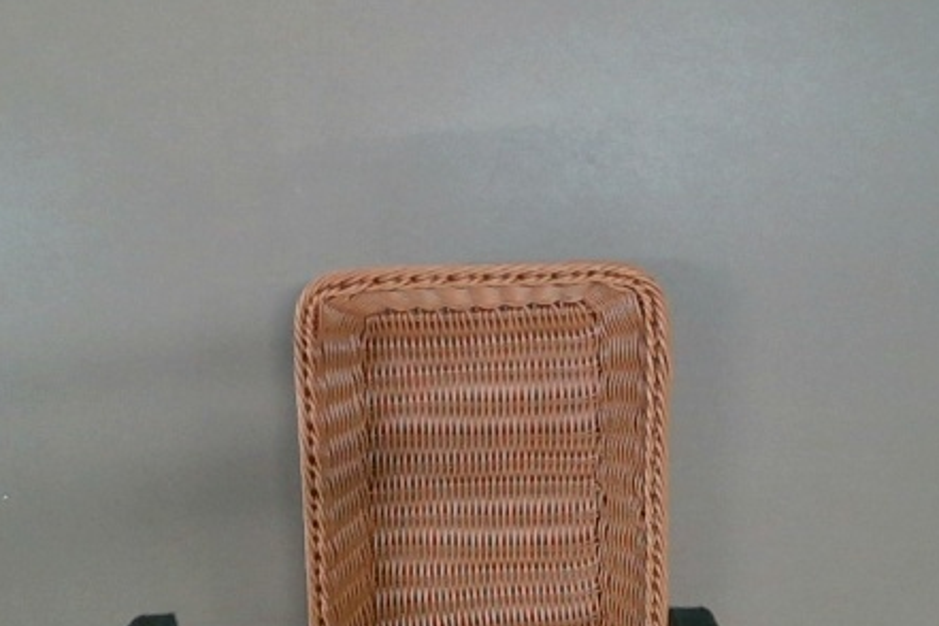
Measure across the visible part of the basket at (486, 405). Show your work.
True size ~ 24.5 cm
Edge pixels: (304, 513), (666, 503)
Apparent size = sqrt((666 - 304)**2 + (513 - 503)**2) = 362 px
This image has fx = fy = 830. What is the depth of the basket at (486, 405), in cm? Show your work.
Distance from the camera = focal length * true size / apparent size = 830 * 24.5 / 362 = 56.2 cm
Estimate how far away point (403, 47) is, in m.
0.57
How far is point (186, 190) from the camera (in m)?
0.59
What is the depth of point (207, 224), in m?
0.59
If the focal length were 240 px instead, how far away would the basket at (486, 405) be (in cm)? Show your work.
Distance from the camera = focal length * true size / apparent size = 240 * 24.5 / 362 = 16.2 cm
